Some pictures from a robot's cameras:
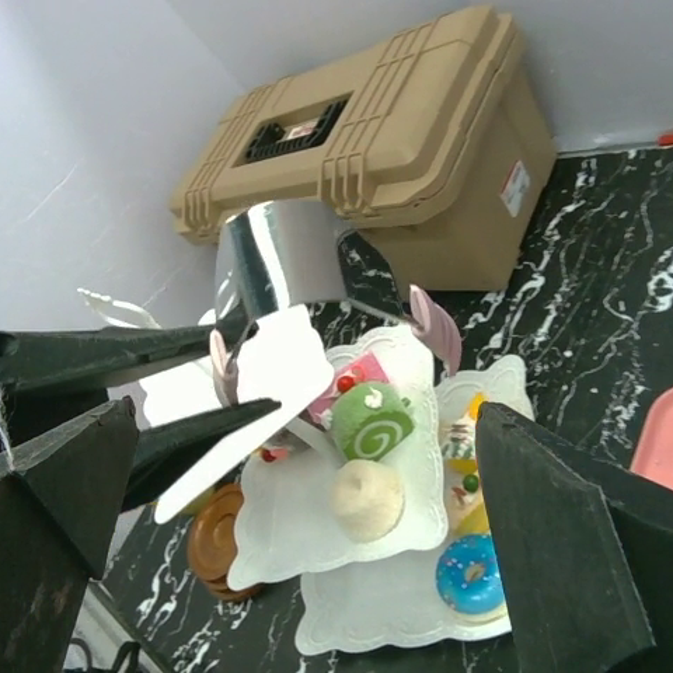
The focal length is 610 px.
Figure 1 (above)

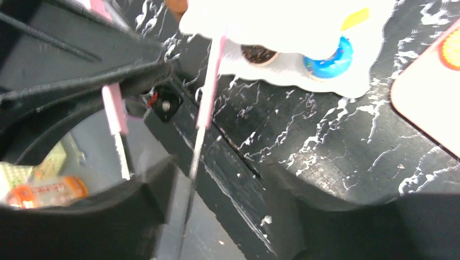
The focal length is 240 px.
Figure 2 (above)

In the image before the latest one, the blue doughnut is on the right.
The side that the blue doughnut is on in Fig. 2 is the right.
